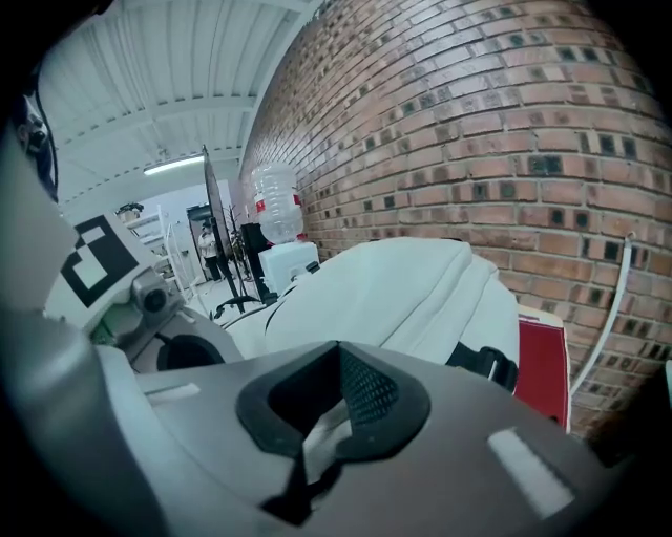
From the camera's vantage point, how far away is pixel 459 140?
300 millimetres

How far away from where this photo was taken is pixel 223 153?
8.052ft

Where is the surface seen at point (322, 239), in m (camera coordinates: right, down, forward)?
(-0.112, -0.161, 1.007)

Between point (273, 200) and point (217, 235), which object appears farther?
point (217, 235)

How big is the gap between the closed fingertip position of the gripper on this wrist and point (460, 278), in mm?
143

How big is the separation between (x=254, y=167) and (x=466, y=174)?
8.059 ft

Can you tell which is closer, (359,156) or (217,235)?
(359,156)

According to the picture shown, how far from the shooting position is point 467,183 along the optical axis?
0.332 m

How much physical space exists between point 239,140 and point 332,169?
125.89 inches

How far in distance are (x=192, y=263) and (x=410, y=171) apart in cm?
458.2

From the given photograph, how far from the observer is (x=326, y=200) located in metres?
0.853

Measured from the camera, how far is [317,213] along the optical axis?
956 mm

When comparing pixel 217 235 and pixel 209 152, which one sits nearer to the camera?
pixel 217 235

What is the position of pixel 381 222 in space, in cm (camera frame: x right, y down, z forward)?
(16.6, -16.7, 61.2)

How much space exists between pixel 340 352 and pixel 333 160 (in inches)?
32.77

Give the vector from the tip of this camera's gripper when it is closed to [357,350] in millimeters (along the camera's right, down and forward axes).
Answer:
(18, 1, -15)

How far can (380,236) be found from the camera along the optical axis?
2.095 feet

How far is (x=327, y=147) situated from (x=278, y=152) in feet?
2.435

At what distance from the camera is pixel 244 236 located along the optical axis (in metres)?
1.096

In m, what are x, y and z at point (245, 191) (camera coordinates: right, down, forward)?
(-1.976, -1.525, 2.838)

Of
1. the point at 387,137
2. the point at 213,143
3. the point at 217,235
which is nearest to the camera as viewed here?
the point at 387,137

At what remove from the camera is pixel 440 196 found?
16.00 inches

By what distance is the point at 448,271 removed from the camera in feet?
0.489

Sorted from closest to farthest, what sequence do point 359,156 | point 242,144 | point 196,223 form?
point 359,156 < point 242,144 < point 196,223

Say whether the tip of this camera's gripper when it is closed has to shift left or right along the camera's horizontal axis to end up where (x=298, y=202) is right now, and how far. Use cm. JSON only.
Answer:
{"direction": "left", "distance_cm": 22.1}

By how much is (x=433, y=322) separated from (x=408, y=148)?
21.14 inches
